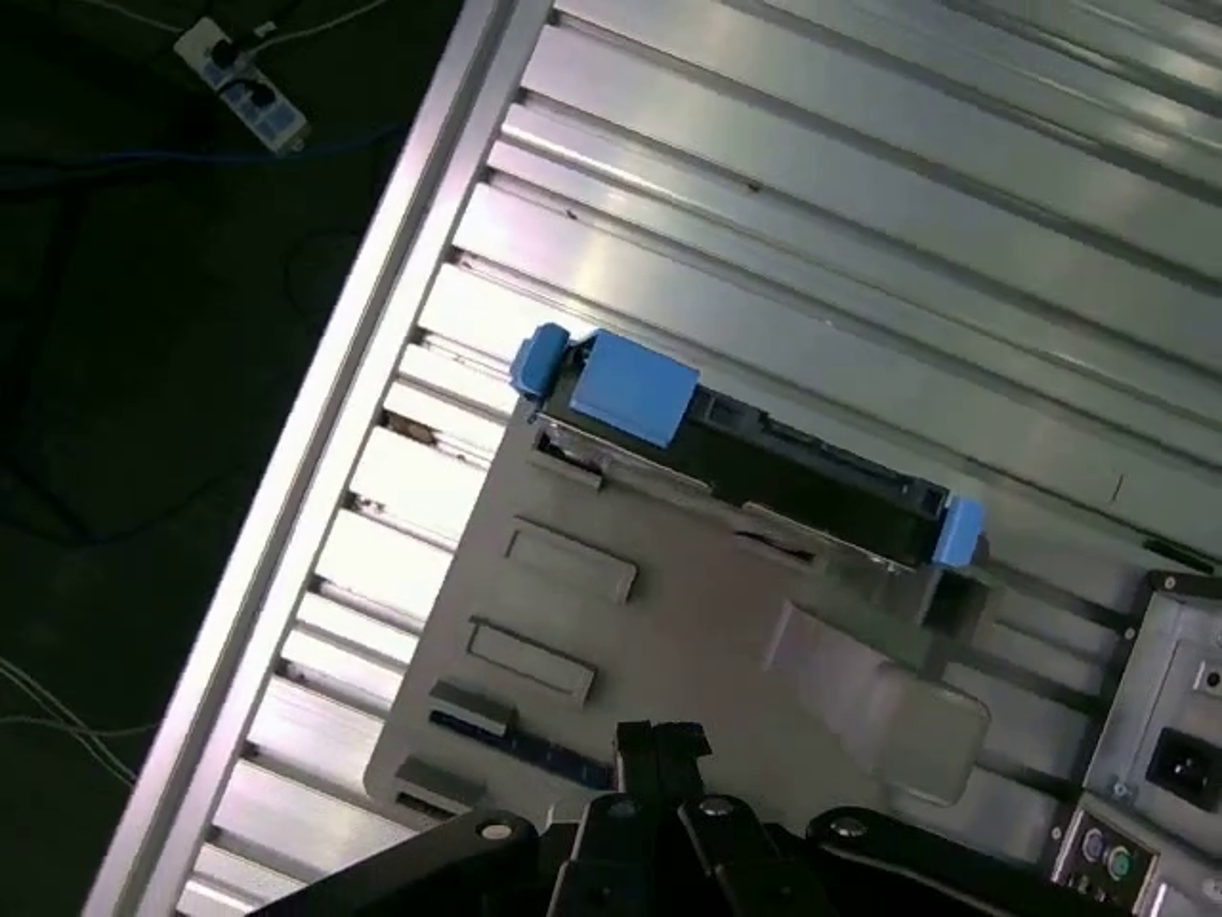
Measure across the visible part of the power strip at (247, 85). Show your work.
Physical size ≈ 7.0 cm
Edge pixels: (228, 104), (261, 72)
Apparent size = √((261 − 228)² + (104 − 72)²) = 46 px
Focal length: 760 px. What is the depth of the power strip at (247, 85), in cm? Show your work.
Distance = focal length × physical size / apparent size = 760 × 7.0 / 46 = 115.7 cm
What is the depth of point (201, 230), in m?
1.16
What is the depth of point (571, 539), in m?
0.32
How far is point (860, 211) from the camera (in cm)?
34.3
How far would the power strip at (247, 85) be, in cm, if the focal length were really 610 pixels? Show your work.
Distance = focal length × physical size / apparent size = 610 × 7.0 / 46 = 92.8 cm
